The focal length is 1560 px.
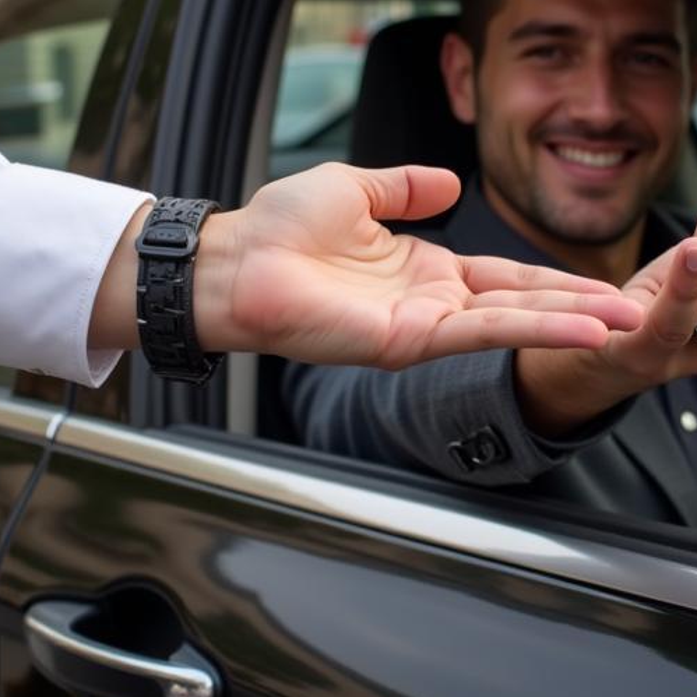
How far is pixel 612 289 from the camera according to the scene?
119 centimetres

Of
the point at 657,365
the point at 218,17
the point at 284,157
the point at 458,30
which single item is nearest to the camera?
the point at 657,365

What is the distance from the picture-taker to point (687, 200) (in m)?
2.48

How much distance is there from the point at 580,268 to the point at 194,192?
1.81 feet

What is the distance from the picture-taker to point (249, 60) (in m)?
1.64

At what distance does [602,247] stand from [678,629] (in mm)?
849

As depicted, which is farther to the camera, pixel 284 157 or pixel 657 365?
pixel 284 157

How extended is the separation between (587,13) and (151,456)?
758 mm

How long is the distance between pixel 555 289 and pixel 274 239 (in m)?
0.23

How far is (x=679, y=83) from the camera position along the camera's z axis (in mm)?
1905

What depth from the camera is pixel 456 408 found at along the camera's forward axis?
1355 mm

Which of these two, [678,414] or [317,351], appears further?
[678,414]

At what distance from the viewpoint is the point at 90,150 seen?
1686 mm

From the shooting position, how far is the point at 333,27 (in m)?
4.79

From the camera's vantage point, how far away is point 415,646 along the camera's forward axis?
4.04ft

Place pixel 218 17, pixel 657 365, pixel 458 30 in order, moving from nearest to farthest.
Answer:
pixel 657 365
pixel 218 17
pixel 458 30

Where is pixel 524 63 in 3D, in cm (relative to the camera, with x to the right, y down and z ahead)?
(21, -35, 187)

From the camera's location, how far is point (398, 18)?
2.17 meters

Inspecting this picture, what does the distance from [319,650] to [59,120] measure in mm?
994

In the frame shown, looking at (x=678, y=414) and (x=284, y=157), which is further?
(x=284, y=157)

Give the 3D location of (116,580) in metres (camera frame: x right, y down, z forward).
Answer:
(-0.21, 0.21, 1.45)

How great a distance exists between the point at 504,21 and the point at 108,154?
0.54 meters

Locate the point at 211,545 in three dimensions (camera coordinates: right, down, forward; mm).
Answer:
(-121, 174, 1402)
